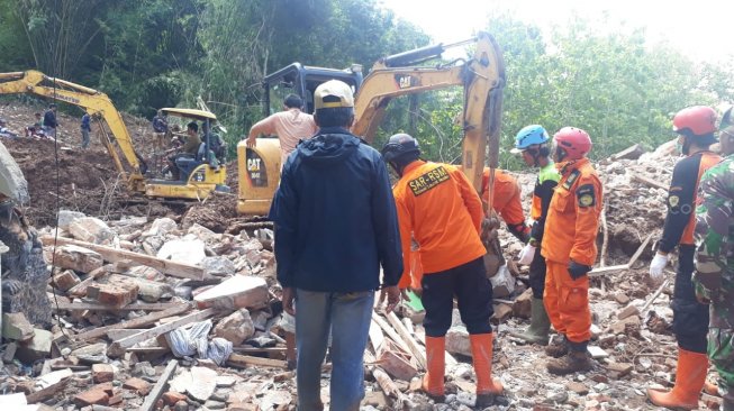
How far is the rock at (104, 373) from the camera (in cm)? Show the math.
Endpoints: (91, 373), (114, 373)
True span ≈ 16.0 cm
Apparent span = 114 − 91 = 23 px
Focal length ≈ 600 px
Distance = focal length × true span / apparent span = 600 × 16.0 / 23 = 417.4 cm
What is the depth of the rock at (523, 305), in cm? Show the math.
Endpoints: (528, 288), (526, 319)
True span ≈ 33.1 cm
Apparent span = √((528 − 526)² + (319 − 288)²) = 31 px
Distance = focal length × true span / apparent span = 600 × 33.1 / 31 = 640.6 cm
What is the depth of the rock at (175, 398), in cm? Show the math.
Endpoints: (161, 398), (186, 398)
True span ≈ 16.1 cm
Apparent span = 186 − 161 = 25 px
Distance = focal length × true span / apparent span = 600 × 16.1 / 25 = 386.4 cm
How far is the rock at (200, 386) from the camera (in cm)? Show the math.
Endpoints: (202, 366), (202, 401)
True span ≈ 25.1 cm
Apparent span = 401 − 366 = 35 px
Distance = focal length × true span / apparent span = 600 × 25.1 / 35 = 430.3 cm
